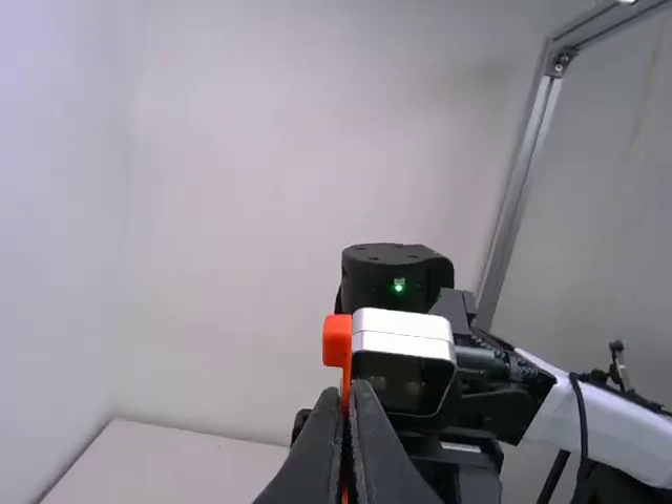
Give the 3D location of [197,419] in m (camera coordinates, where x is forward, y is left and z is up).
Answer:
(0.980, 0.354, -0.393)

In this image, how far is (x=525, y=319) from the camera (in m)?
0.927

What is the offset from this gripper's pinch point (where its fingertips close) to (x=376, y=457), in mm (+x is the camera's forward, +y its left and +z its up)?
(-33, -4, 4)

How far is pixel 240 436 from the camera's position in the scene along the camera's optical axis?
99.1cm

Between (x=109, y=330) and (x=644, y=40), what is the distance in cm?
125.9

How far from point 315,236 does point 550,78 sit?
0.554 m

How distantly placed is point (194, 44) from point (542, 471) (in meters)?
1.245

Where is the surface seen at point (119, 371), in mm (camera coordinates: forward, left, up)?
(945, 525, -268)

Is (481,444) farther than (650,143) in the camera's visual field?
No

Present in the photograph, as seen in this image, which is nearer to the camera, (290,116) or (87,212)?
(87,212)

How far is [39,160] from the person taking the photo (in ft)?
1.922

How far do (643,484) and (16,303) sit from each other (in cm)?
79.1

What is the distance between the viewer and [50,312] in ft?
2.209

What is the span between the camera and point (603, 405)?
31.9 cm

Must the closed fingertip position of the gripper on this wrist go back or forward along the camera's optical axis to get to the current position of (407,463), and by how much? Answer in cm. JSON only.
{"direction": "back", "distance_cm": 3.4}

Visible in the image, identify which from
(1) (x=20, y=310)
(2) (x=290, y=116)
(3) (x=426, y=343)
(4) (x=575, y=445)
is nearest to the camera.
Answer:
(3) (x=426, y=343)

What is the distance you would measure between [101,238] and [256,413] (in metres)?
0.521

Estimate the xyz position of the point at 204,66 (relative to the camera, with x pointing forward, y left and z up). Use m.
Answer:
(0.806, 0.279, 0.375)

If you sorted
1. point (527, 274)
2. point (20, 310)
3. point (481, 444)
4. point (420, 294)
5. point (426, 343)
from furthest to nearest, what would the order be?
point (527, 274) → point (20, 310) → point (420, 294) → point (481, 444) → point (426, 343)

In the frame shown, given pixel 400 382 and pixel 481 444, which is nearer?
pixel 400 382

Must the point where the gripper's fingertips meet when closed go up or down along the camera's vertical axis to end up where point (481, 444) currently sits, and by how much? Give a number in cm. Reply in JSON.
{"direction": "down", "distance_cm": 5.7}

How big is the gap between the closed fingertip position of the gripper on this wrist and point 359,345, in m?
0.061

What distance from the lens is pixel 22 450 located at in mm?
668

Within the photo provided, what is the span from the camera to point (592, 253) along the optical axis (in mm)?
896

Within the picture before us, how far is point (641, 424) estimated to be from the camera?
33.1cm

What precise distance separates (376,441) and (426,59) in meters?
0.874

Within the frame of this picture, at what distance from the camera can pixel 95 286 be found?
79.9cm
